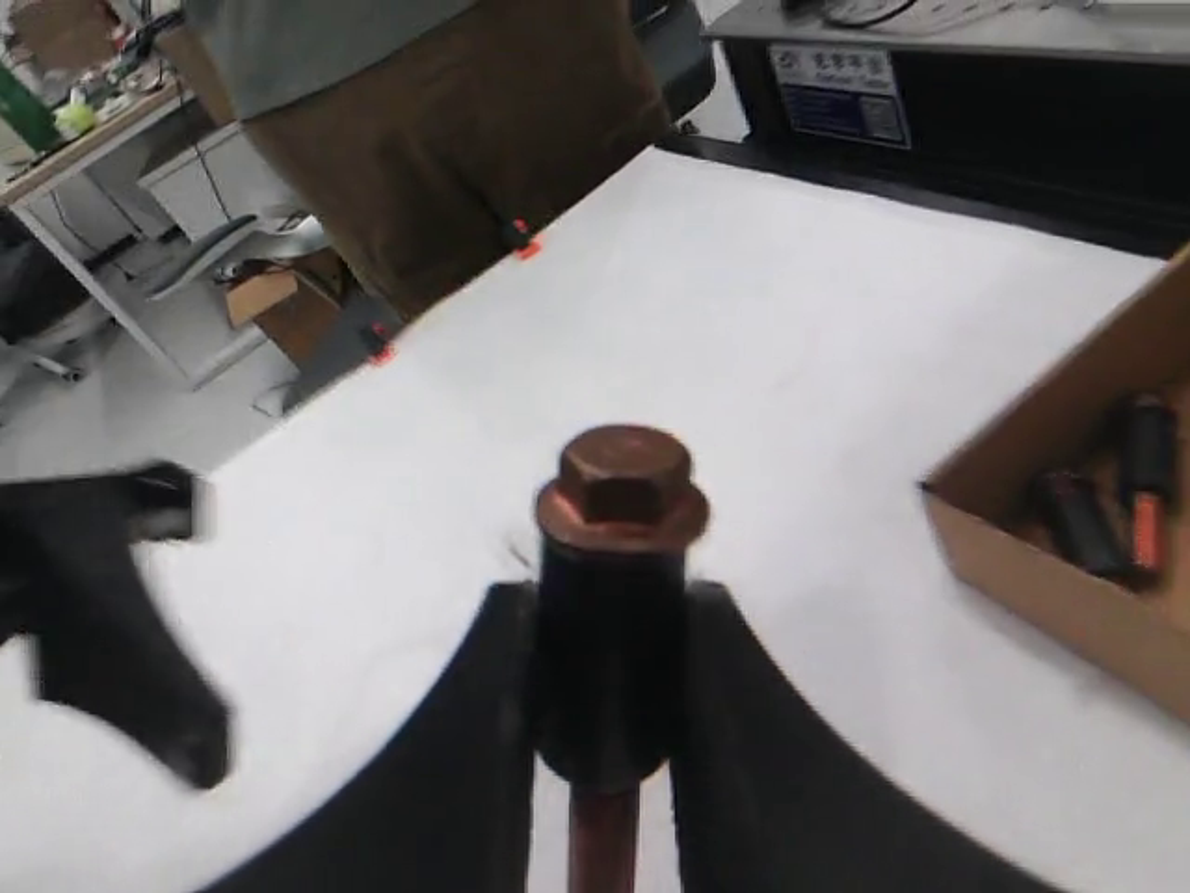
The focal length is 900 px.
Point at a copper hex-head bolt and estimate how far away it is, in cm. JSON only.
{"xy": [621, 493], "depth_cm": 9.8}
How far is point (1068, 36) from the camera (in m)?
0.457
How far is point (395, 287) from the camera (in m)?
0.774
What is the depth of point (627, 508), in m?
0.098
